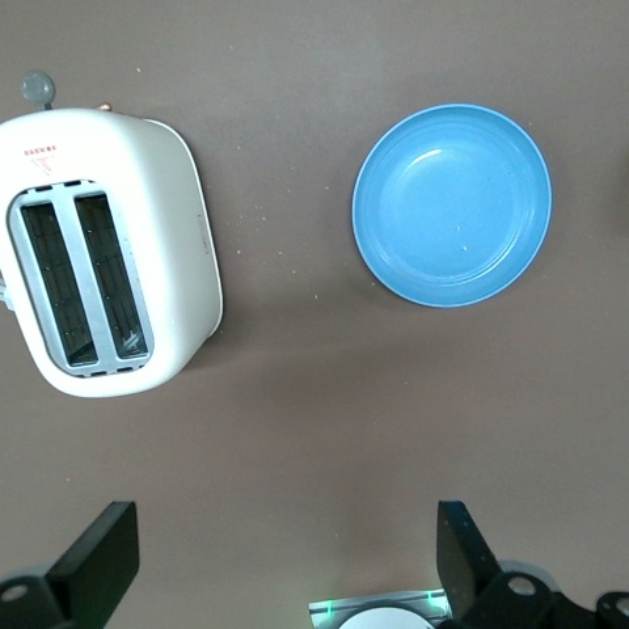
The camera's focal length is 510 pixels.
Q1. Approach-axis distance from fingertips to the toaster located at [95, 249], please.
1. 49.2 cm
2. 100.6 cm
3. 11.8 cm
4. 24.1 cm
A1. 4.

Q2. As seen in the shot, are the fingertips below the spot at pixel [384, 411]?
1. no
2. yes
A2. 2.

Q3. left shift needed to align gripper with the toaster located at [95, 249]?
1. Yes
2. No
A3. 1.

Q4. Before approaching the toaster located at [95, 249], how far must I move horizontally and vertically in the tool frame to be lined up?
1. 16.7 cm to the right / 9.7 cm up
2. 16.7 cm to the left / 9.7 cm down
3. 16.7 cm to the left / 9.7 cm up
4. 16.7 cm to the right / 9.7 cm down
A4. 3.

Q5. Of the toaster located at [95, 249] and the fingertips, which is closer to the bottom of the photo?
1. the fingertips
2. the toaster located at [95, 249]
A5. 1.

